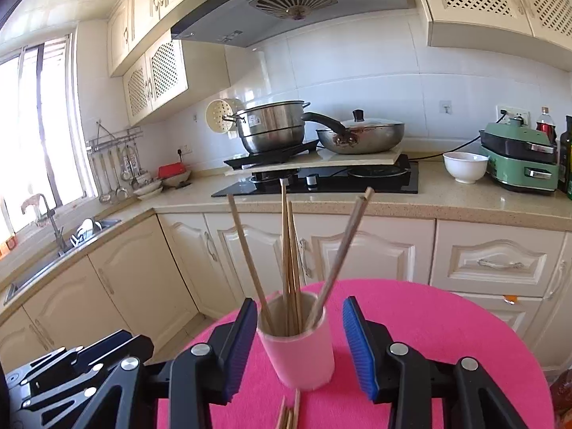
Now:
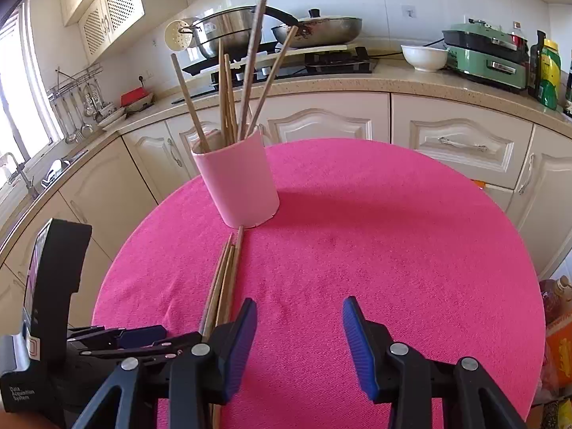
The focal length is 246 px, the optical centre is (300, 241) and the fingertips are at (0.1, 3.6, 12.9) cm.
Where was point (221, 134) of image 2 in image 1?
[283, 301]
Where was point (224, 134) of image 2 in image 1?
[286, 303]
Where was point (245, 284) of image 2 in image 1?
out of view
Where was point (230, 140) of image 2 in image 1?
[292, 311]
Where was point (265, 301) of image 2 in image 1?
out of view
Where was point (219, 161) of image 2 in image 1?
[286, 347]
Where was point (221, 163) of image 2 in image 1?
[288, 348]
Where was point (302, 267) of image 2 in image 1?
out of view
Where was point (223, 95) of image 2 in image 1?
[284, 248]
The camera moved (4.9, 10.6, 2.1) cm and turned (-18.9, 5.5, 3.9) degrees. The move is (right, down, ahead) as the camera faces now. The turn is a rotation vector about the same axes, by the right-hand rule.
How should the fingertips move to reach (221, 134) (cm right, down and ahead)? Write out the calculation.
In image 1: (283, 301)
Lens distortion: too large to triangulate
Depth by eye ≈ 26.5 cm
Right of the camera ≈ -9.5 cm
Down from the camera ≈ -12.9 cm
Offset = (right, down, depth) - fingertips = (-9.5, -12.9, 26.5) - (0.1, 3.6, 12.9) = (-9.6, -16.5, 13.6) cm
Between the fingers? no
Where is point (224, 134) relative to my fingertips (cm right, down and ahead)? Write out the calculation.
In image 1: (286, 303)
Lens distortion: too large to triangulate
Depth by eye ≈ 26.2 cm
Right of the camera ≈ -9.1 cm
Down from the camera ≈ -12.6 cm
Offset = (right, down, depth) - fingertips = (-9.1, -12.6, 26.2) - (0.1, 3.6, 12.9) = (-9.2, -16.2, 13.3) cm
Between the fingers? no
